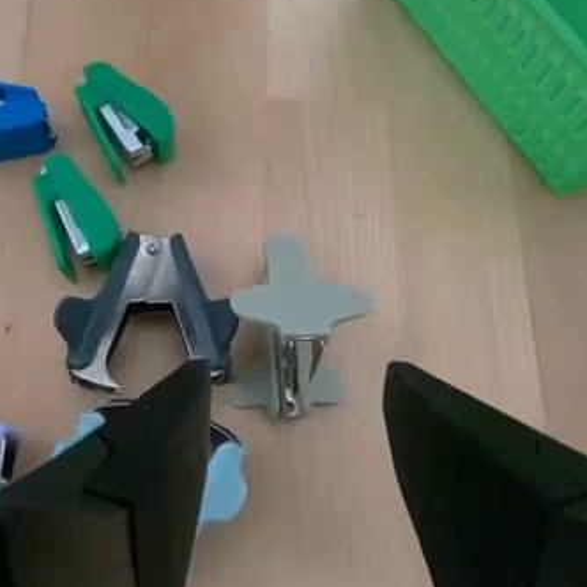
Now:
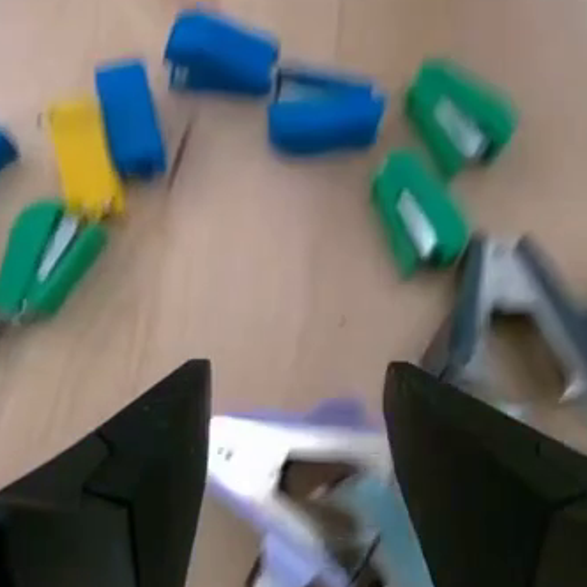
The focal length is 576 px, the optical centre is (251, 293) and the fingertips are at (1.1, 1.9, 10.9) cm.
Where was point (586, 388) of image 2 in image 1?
[208, 373]
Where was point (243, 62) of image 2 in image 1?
out of view
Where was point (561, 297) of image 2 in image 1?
[202, 288]
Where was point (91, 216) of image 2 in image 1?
out of view
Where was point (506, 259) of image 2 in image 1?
[158, 255]
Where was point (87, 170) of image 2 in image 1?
out of view
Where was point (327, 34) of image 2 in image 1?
[17, 34]
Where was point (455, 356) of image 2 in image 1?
[74, 356]
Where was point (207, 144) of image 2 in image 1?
out of view
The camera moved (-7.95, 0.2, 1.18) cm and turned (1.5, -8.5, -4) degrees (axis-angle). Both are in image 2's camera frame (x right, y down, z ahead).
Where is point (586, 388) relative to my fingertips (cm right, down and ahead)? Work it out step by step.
Match in image 1: (208, 373)
Lens distortion: small
With the camera's turn undone = (208, 373) rotated by (-1.5, 8.5, 4) degrees = (288, 388)
Disparity in x = 288 - 586 = -298 px
Pixels from centre = 288 - 251 = 37 px
Depth = (focal length * move right - pixels from centre * move ahead) / disparity = (576 * (-7.95) - 37 * 1.18) / (-298) = (-4579.2 - 43.66) / (-298) = -4622.86 / (-298) = 15.5 cm
Right of the camera = (x - centre x) * depth / focal length = (586 - 251) * 15.5 / 576 = 9.0 cm
Down from the camera = (y - centre y) * depth / focal length = (388 - 293) * 15.5 / 576 = 2.6 cm
From the fingertips = (right, down, depth) - fingertips = (9.0, 2.6, 15.5) - (1.1, 1.9, 10.9) = (7.9, 0.7, 4.6) cm
Between the fingers? no
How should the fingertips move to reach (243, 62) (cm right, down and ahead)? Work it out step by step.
Match in image 1: out of view, so can't triangulate
Estimated depth ~ 19.5 cm
Right of the camera = (x - centre x) * depth / focal length = (243 - 251) * 19.5 / 576 = -0.3 cm
Down from the camera = (y - centre y) * depth / focal length = (62 - 293) * 19.5 / 576 = -7.8 cm
From the fingertips = (right, down, depth) - fingertips = (-0.3, -7.8, 19.5) - (1.1, 1.9, 10.9) = (-1.4, -9.7, 8.6) cm
Between the fingers? no
